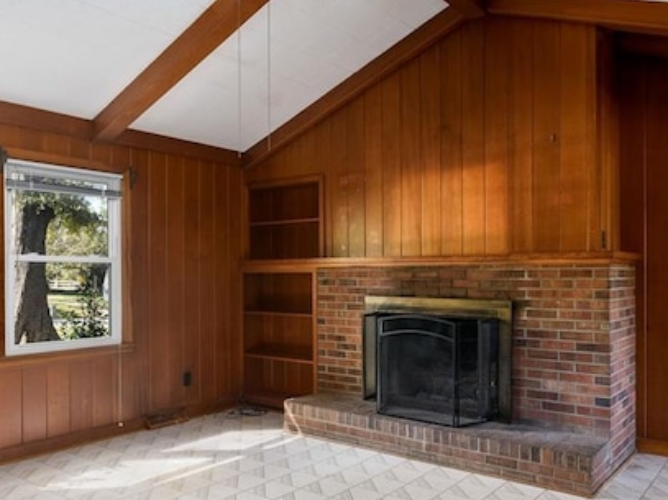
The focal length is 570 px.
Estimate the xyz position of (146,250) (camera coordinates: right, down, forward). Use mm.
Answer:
(-1553, 5, 4651)

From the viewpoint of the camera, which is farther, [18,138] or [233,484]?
[18,138]

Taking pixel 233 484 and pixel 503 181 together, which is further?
pixel 503 181

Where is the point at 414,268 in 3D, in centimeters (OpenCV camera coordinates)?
(62, 15, 439)

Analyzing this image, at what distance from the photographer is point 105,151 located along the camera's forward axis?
4.43 metres

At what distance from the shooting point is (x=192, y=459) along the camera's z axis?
376 cm

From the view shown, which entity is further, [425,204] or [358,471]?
[425,204]

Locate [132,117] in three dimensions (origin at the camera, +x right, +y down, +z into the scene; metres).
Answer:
(-1.47, -0.96, 4.13)

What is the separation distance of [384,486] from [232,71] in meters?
3.07

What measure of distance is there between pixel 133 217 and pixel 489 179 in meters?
2.79

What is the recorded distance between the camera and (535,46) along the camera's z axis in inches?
153

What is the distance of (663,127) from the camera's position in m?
3.96

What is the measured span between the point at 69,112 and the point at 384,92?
2.42 metres

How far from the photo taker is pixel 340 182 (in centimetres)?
490

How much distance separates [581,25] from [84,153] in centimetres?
360

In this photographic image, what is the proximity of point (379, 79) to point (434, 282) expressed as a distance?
5.67ft

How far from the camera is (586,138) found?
3671 mm

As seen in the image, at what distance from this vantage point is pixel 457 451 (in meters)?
3.58

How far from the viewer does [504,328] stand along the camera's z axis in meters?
3.85

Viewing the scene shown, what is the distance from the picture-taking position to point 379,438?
394 cm

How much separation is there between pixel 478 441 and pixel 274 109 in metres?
3.12
